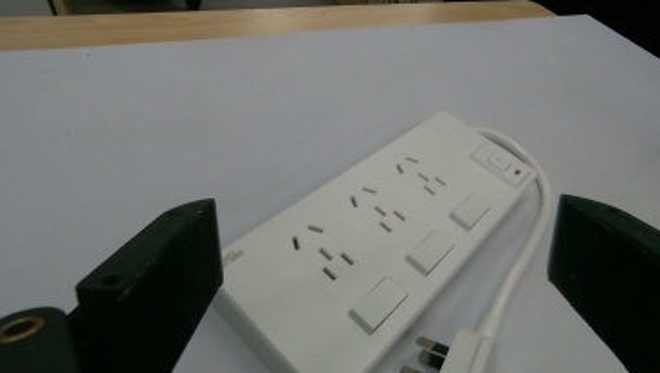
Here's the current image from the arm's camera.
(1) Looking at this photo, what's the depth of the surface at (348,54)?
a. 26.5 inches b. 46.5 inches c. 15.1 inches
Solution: c
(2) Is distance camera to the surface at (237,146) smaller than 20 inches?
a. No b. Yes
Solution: b
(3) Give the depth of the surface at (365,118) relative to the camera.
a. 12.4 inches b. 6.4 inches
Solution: a
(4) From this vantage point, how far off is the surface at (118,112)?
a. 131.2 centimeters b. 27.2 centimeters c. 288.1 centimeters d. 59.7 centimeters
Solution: b
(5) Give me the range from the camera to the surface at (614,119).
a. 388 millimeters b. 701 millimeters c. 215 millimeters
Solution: a
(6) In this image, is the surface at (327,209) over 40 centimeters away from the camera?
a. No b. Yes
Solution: a
